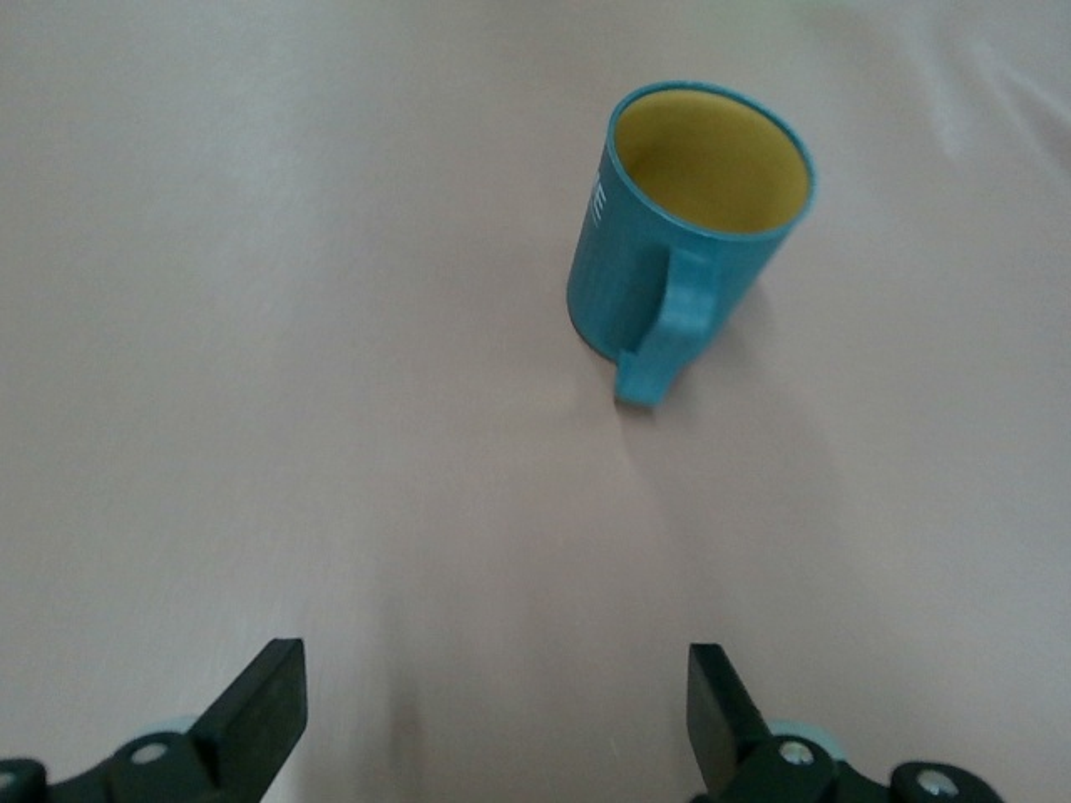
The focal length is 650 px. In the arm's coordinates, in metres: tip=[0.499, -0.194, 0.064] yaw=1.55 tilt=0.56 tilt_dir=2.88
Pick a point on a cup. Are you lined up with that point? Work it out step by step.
Cup: at (685, 250)
Spot straight below the gripper: (484, 673)
Gap right in the picture: about 0.061 m
Gap up in the picture: about 0.128 m
Picture right, in the arm's axes = (cos(yaw), sin(yaw)) = (cos(1.55), sin(1.55)) = (0.021, 1.000)
Picture up, in the arm's axes = (-sin(yaw), cos(yaw)) = (-1.000, 0.021)
Move = gap right * picture right + gap up * picture up = 0.061 * (0.021, 1.000) + 0.128 * (-1.000, 0.021) = (-0.127, 0.064) m
New position = tip + move = (0.499, -0.194) + (-0.127, 0.064) = (0.372, -0.130) m
Distance to move = sqrt((-0.127)^2 + 0.064^2) = 0.142 m
Lined up (within 0.02 m)? 0.142 >= 0.02, so no
